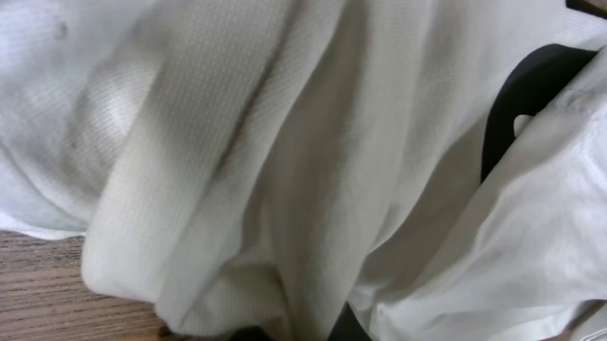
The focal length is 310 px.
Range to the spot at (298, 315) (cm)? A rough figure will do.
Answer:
7 cm.
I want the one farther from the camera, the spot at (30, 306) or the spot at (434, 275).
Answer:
Probably the spot at (434, 275).
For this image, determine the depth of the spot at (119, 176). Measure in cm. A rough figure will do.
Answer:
The depth is 7 cm.
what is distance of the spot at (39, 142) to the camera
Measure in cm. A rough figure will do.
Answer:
The spot at (39, 142) sits about 6 cm away.
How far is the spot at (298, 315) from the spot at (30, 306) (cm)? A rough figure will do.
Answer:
7 cm
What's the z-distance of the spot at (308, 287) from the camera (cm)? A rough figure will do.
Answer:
Maybe 8 cm.
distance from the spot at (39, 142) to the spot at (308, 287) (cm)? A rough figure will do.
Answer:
approx 7 cm
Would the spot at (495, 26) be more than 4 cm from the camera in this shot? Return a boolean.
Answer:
True
